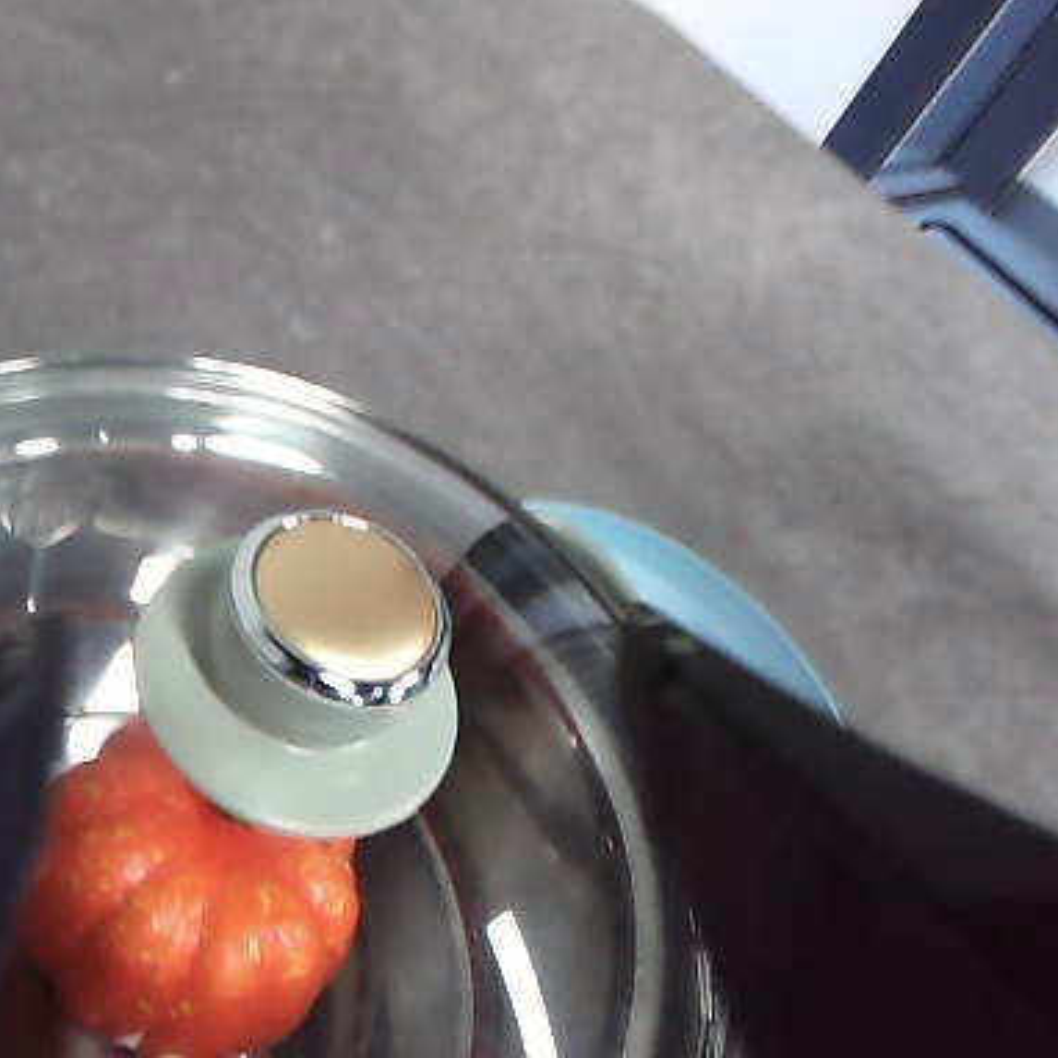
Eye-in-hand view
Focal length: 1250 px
[INFO] distance camera to the pumpkin at (192, 907) (m): 0.277
[INFO] estimated 3D distance, the pumpkin at (192, 907) to the knob at (328, 657) (m): 0.086
[INFO] distance camera to the knob at (328, 657) (m): 0.229
